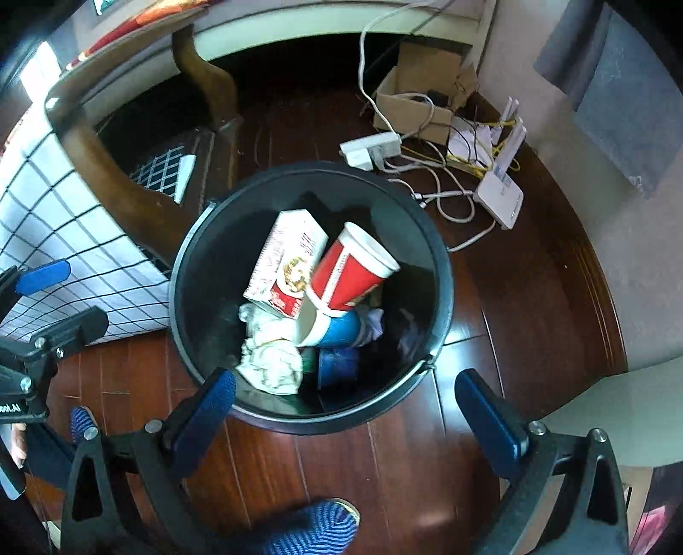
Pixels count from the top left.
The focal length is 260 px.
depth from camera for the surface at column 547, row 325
41.3 centimetres
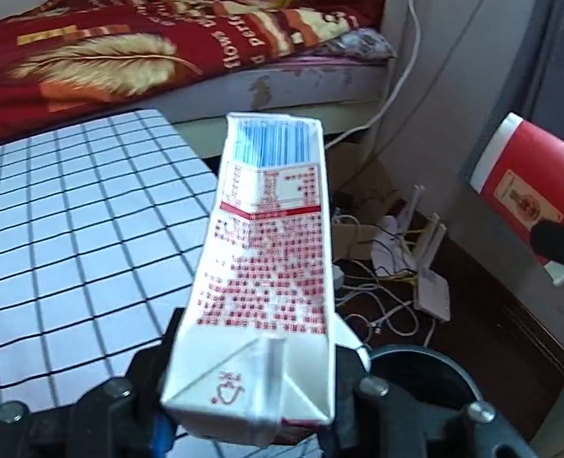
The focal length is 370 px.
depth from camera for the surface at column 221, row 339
7.9 centimetres
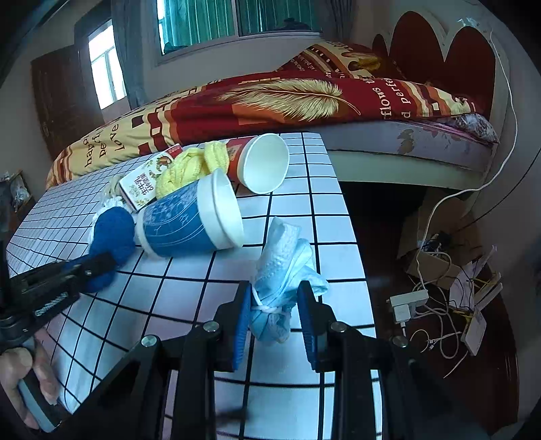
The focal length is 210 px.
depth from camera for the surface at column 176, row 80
141.5 centimetres
